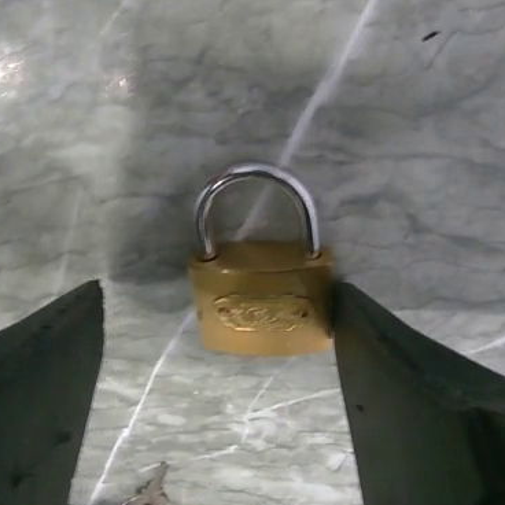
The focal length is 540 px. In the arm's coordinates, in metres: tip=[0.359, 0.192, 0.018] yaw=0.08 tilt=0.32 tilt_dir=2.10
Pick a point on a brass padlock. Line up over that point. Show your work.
Brass padlock: at (261, 291)
Where the gripper would land: (217, 293)
Offset right in the image ≈ 0.013 m
Offset up in the image ≈ 0.007 m
Image right, in the arm's axes = (cos(yaw), sin(yaw)) = (cos(0.08), sin(0.08)) = (0.997, 0.080)
Image up, in the arm's axes = (-sin(yaw), cos(yaw)) = (-0.080, 0.997)
Move = offset right × image right + offset up × image up = 0.013 × (0.997, 0.080) + 0.007 × (-0.080, 0.997) = (0.012, 0.008) m
Target = tip + move = (0.359, 0.192) + (0.012, 0.008) = (0.371, 0.200) m
Length of the move = √(0.012² + 0.008²) = 0.014 m
Lined up before moving (within 0.02 m)? 0.014 < 0.02, so yes
